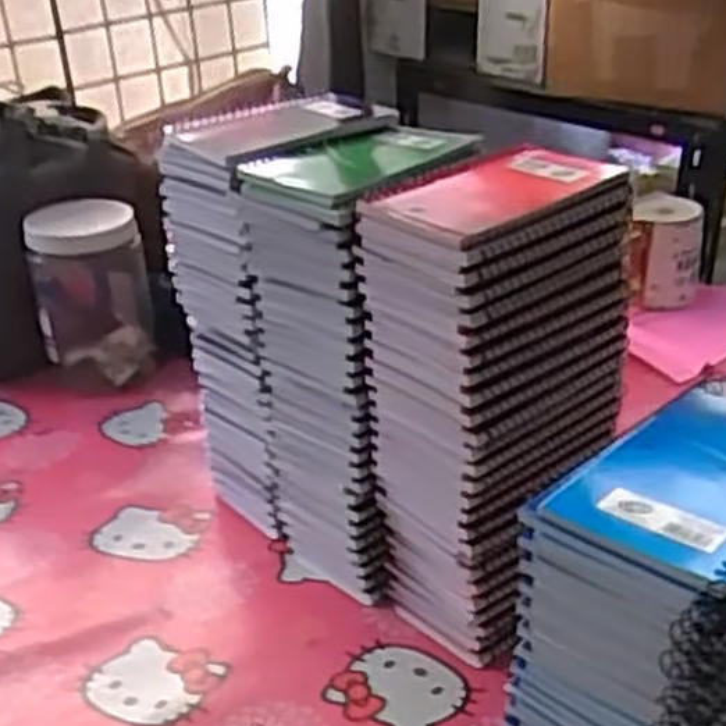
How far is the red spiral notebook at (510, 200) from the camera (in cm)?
59.9
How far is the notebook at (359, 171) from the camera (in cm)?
66.5
